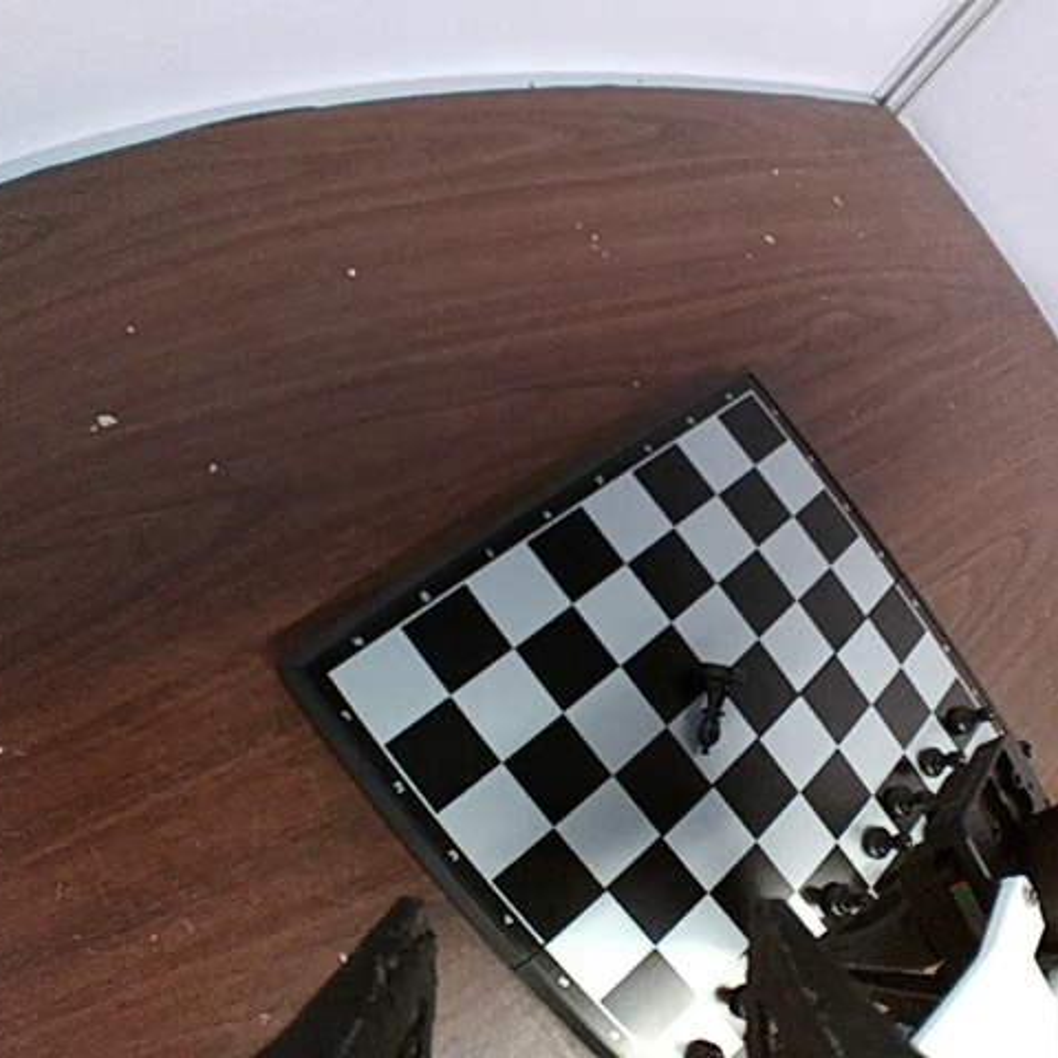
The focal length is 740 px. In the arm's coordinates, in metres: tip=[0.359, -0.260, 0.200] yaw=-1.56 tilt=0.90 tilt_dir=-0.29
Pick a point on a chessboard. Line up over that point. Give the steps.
Chessboard: pixel (510, 699)
Going straight down, the gripper lands at: (415, 882)
Error right in the image ≈ 0.030 m
Error up in the image ≈ 0.072 m
Image right, in the arm's axes = (cos(yaw), sin(yaw)) = (cos(-1.56), sin(-1.56)) = (0.011, -1.000)
Image up, in the arm's axes = (-sin(yaw), cos(yaw)) = (1.000, 0.011)
Move = error right × image right + error up × image up = 0.030 × (0.011, -1.000) + 0.072 × (1.000, 0.011) = (0.072, -0.029) m
New position = tip + move = (0.359, -0.260) + (0.072, -0.029) = (0.431, -0.289) m
Length of the move = √(0.072² + (-0.029)²) = 0.078 m
Already lined up (within 0.02 m)? 0.078 ≥ 0.02, so no
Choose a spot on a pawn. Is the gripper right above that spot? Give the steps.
Pawn: pixel (878, 843)
Going straight down, the gripper lands at: (415, 882)
Error right in the image ≈ 0.206 m
Error up in the image ≈ 0.014 m
Image right, in the arm's axes = (cos(yaw), sin(yaw)) = (cos(-1.56), sin(-1.56)) = (0.011, -1.000)
Image up, in the arm's axes = (-sin(yaw), cos(yaw)) = (1.000, 0.011)
Move = error right × image right + error up × image up = 0.206 × (0.011, -1.000) + 0.014 × (1.000, 0.011) = (0.016, -0.206) m
New position = tip + move = (0.359, -0.260) + (0.016, -0.206) = (0.375, -0.466) m
Length of the move = √(0.016² + (-0.206)²) = 0.207 m
Lined up (within 0.02 m)? 0.207 ≥ 0.02, so no
